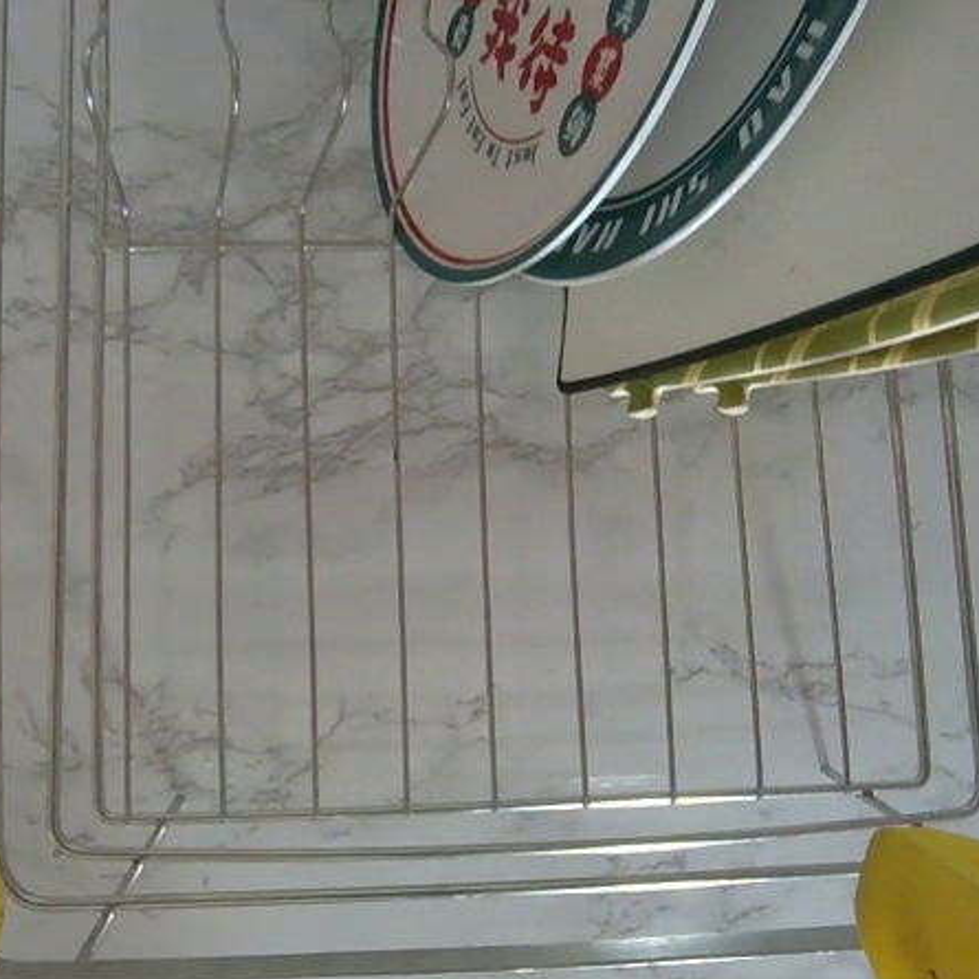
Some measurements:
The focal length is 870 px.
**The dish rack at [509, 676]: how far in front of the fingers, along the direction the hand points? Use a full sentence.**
Looking down the gripper's axis, the fingertips are behind the dish rack at [509, 676] by 0.196m.

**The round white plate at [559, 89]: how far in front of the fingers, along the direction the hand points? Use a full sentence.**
Looking down the gripper's axis, the fingertips are behind the round white plate at [559, 89] by 0.202m.

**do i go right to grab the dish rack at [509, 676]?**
yes

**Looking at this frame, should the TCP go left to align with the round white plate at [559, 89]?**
no

